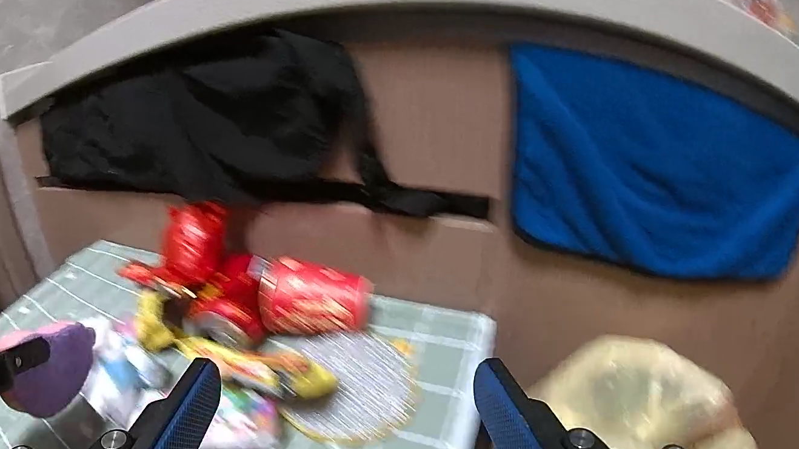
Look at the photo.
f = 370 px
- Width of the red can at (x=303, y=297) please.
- About 61 millimeters
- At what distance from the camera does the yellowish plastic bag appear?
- About 273 millimeters
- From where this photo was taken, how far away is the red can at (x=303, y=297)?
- About 312 millimeters
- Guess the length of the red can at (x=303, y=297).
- About 95 millimeters
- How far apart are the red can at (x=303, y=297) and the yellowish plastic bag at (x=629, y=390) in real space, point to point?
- About 334 millimeters
